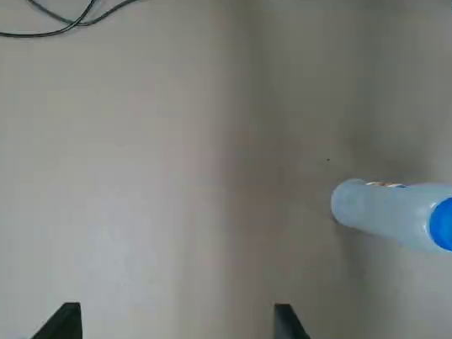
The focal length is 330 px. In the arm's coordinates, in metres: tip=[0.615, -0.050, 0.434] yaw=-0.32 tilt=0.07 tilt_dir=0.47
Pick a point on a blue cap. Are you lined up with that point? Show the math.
Blue cap: pixel (446, 223)
Where the gripper would land: (183, 213)
Error right in the picture: about 0.285 m
Error up in the picture: about 0.013 m (measured parallel to the ground, though from here the point appears below the landing spot)
Picture right, in the arm's axes = (cos(yaw), sin(yaw)) = (cos(-0.32), sin(-0.32)) = (0.949, -0.315)
Picture up, in the arm's axes = (-sin(yaw), cos(yaw)) = (0.315, 0.949)
Move = error right * picture right + error up * picture up = 0.285 * (0.949, -0.315) + 0.013 * (0.315, 0.949) = (0.275, -0.077) m
New position = tip + move = (0.615, -0.050) + (0.275, -0.077) = (0.890, -0.127) m
Length of the move = sqrt(0.275^2 + (-0.077)^2) = 0.286 m
Lined up (within 0.02 m)? 0.286 >= 0.02, so no
